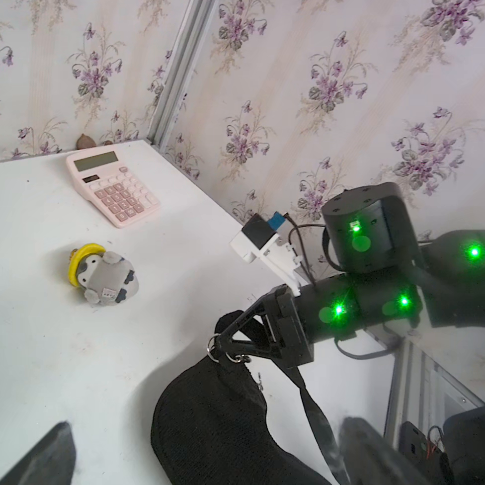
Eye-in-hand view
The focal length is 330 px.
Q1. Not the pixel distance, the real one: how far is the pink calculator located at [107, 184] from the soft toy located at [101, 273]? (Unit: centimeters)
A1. 22.6 centimeters

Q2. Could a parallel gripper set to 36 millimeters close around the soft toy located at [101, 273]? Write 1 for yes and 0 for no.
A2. 0

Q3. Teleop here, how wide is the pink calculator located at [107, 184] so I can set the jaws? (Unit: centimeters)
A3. 15.0 centimeters

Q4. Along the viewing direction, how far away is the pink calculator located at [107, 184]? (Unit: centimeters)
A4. 58.4 centimeters

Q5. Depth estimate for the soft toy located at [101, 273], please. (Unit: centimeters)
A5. 40.6 centimeters

